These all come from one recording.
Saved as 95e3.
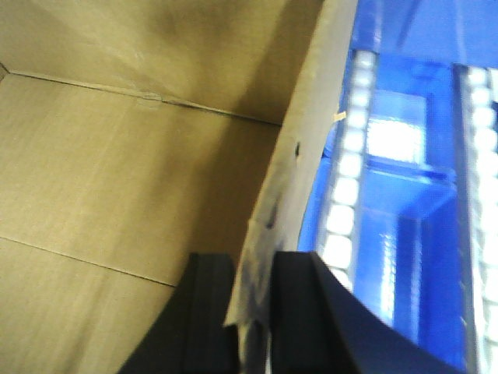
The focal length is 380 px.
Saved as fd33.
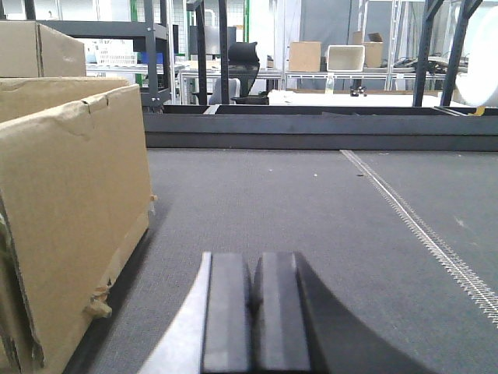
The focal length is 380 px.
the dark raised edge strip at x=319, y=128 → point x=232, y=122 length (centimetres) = 21.4
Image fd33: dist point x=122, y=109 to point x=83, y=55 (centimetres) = 79.4
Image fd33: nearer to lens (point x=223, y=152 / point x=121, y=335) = point x=121, y=335
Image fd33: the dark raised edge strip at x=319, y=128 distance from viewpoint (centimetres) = 94.4
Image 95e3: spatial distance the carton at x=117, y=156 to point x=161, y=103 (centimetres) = 5.9
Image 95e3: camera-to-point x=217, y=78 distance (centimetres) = 31.6
